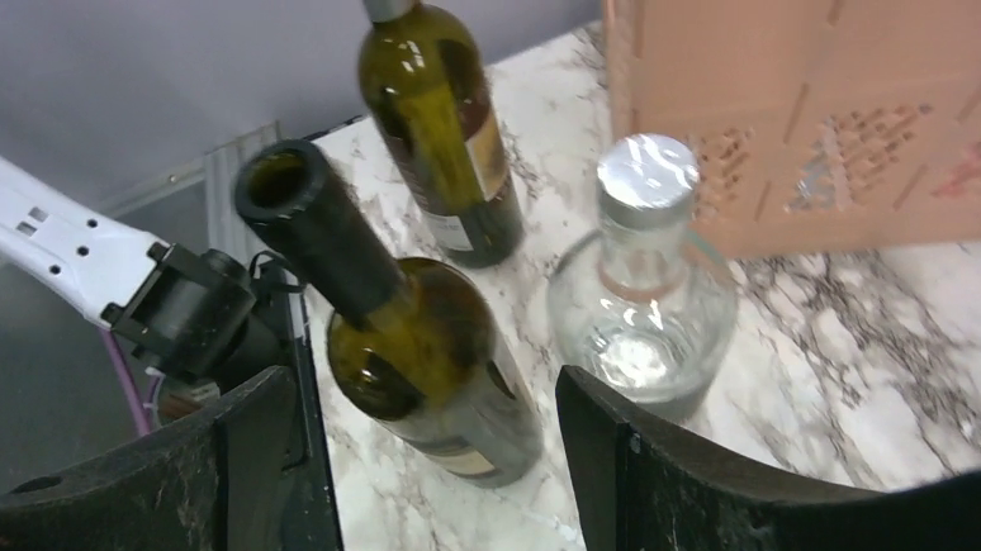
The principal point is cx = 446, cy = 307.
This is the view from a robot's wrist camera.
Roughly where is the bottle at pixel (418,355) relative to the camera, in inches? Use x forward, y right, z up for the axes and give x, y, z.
(8.2, -0.4, -0.7)
